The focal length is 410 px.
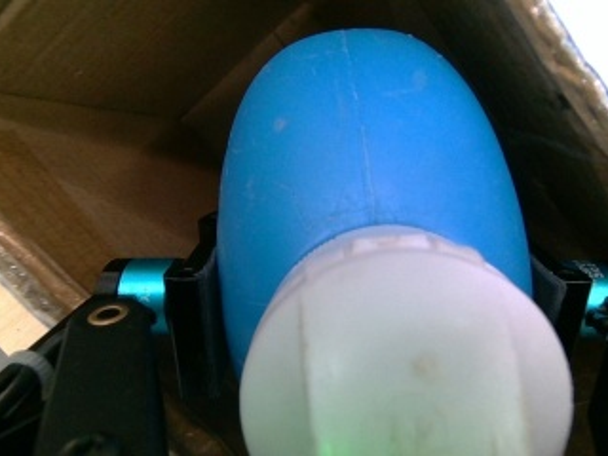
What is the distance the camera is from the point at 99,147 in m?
0.129

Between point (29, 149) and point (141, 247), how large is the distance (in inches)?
1.37

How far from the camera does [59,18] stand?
0.317ft

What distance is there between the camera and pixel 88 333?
0.220ft

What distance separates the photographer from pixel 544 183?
3.26 inches

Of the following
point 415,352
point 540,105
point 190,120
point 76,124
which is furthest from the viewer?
point 190,120

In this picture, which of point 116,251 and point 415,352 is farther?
point 116,251

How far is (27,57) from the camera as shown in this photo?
10.0 cm

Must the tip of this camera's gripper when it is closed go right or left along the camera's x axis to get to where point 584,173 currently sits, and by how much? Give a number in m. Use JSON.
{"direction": "right", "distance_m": 0.038}

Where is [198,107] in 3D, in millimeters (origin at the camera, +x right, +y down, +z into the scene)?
(-57, -65, 224)

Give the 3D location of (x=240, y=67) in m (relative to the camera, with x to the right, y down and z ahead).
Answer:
(-0.033, -0.085, 0.219)

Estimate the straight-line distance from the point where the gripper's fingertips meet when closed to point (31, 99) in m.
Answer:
0.097

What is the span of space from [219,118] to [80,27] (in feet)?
0.402

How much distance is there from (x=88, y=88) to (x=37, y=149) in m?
0.038

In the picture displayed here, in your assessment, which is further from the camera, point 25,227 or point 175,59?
point 175,59

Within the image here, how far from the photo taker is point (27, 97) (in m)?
0.112

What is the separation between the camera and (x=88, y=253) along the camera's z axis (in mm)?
86

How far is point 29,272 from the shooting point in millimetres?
77

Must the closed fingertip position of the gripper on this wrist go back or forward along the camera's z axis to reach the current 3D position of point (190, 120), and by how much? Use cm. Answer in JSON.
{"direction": "forward", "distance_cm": 11.3}

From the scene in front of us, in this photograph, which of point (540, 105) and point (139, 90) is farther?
point (139, 90)

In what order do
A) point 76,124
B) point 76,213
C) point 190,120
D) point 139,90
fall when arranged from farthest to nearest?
point 190,120 → point 139,90 → point 76,124 → point 76,213

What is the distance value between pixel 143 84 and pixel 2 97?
2.43 inches

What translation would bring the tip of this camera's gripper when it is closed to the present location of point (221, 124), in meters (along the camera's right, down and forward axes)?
(-0.060, -0.064, 0.115)

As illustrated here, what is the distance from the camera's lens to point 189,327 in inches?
3.18

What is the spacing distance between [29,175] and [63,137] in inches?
1.03

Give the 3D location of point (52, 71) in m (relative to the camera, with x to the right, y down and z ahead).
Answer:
(-0.067, -0.041, 0.111)

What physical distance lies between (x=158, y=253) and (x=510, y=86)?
93 mm
